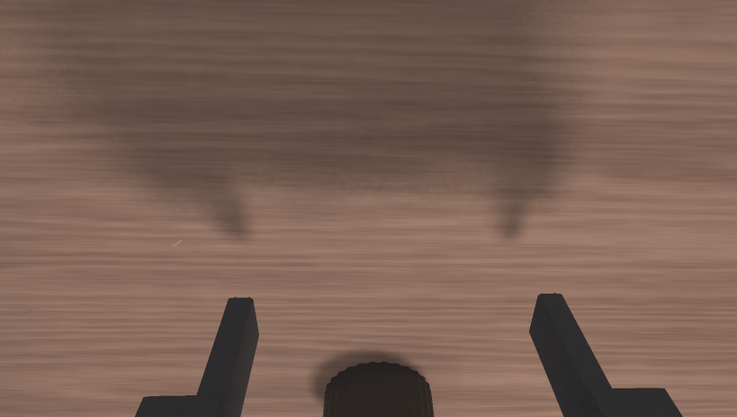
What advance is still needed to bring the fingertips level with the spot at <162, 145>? 2.8 cm or so.
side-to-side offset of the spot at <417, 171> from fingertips It comes to 0.8 cm right.
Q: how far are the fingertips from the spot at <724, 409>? Roughly 18.9 cm.
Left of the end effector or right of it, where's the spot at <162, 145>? Left, as far as I can tell.
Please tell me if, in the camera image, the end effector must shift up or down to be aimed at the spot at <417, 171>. Camera frame says up.
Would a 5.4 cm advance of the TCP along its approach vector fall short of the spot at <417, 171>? no
